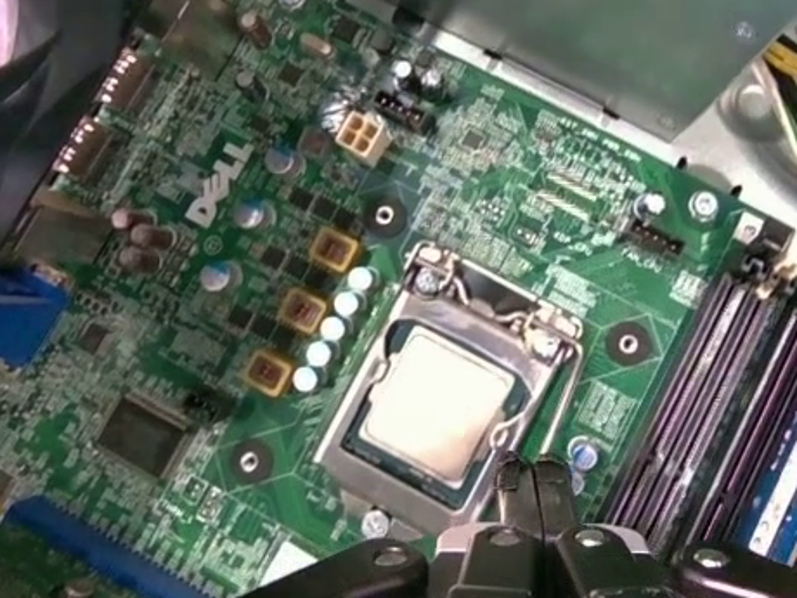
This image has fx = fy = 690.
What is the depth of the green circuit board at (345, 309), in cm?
18.8
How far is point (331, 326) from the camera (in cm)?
18.1
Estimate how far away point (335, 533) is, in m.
0.181
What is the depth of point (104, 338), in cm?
18.9
